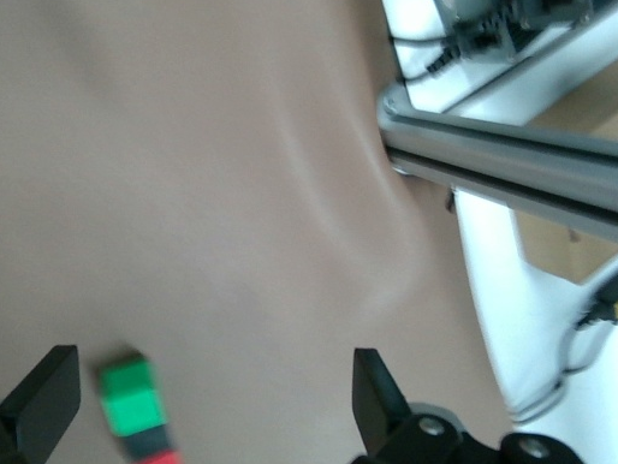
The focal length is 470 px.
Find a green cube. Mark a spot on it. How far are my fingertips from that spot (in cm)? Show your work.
Where the fingertips would meet: at (217, 377), depth ≈ 16.4 cm
Green cube: at (131, 403), depth ≈ 33.8 cm
Forward = object depth − fingertip depth = 33.8 − 16.4 = 17.4 cm
Right of the fingertips ≈ -7.3 cm
Down from the fingertips ≈ 8.5 cm
Total distance = √(forward² + right² + down²) = √(17.4² + (-7.3)² + 8.5²) = 20.7 cm
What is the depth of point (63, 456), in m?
0.38
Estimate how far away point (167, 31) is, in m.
0.32
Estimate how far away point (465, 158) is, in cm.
31.4
